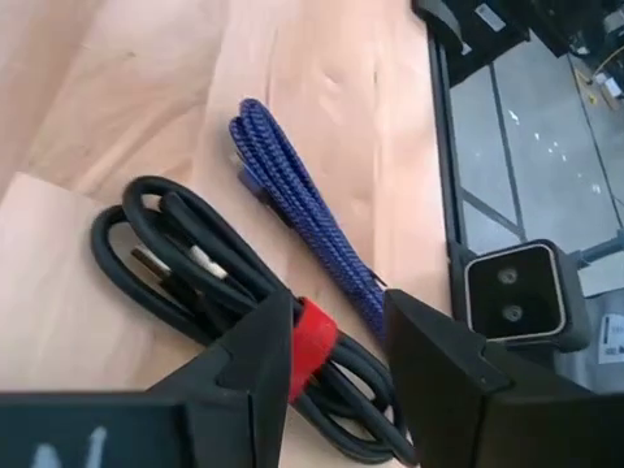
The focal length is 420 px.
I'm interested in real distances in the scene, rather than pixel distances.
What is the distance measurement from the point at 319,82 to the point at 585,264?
1.005 meters

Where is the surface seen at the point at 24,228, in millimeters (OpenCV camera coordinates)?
(-79, -2, 112)

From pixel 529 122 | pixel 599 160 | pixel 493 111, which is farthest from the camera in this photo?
pixel 599 160

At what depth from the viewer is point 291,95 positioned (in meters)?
0.201

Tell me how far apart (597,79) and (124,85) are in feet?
15.821

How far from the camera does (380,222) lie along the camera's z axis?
0.686 feet

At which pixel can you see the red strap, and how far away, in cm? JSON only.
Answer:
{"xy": [310, 345], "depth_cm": 12.6}

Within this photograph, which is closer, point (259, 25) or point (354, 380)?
point (354, 380)

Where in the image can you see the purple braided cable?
(302, 212)

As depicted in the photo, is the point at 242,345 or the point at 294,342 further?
the point at 294,342

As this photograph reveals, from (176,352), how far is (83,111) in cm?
8.3

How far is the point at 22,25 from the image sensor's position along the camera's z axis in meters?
0.131

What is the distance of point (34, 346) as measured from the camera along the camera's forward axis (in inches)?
4.10

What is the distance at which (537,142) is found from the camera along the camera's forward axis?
106.83 inches

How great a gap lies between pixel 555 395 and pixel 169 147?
13.5 centimetres

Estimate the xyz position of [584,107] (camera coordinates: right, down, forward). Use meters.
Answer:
(2.382, -1.109, 3.716)

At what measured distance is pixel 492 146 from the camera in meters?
2.268

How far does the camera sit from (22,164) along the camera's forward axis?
11.7 centimetres

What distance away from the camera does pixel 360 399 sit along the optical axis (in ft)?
0.447
